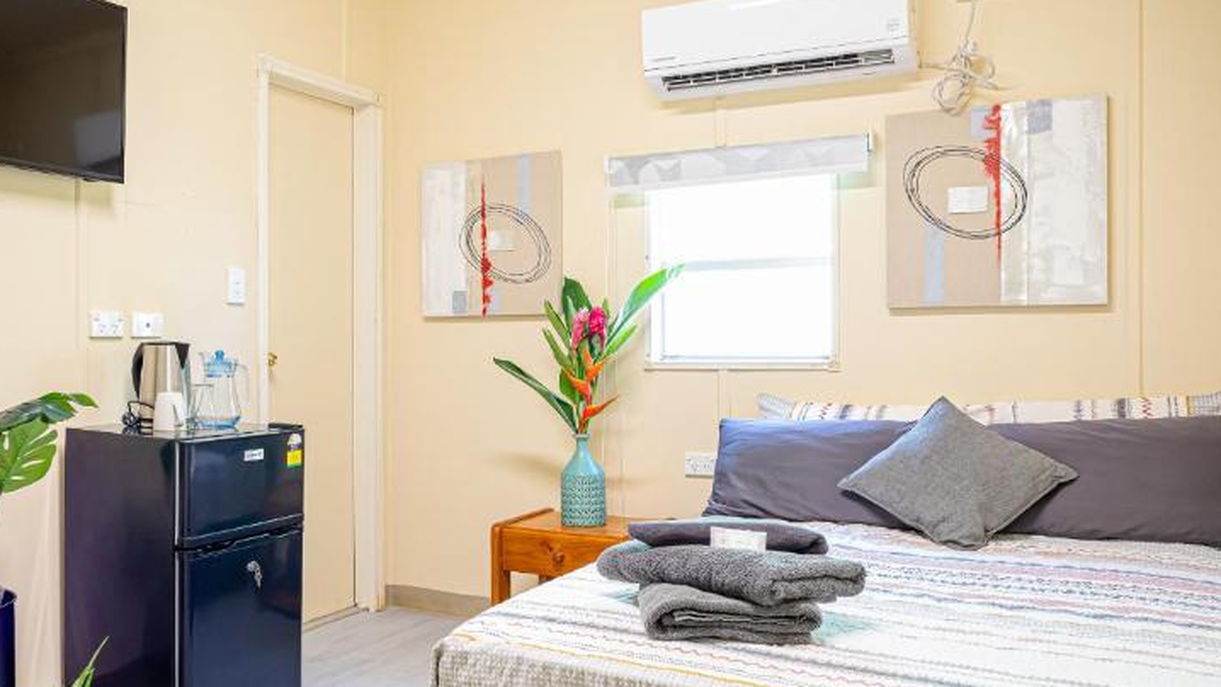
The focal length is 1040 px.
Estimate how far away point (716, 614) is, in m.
1.946
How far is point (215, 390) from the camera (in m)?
3.398
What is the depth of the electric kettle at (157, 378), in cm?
323.8
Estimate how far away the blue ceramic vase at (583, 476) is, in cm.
386.1
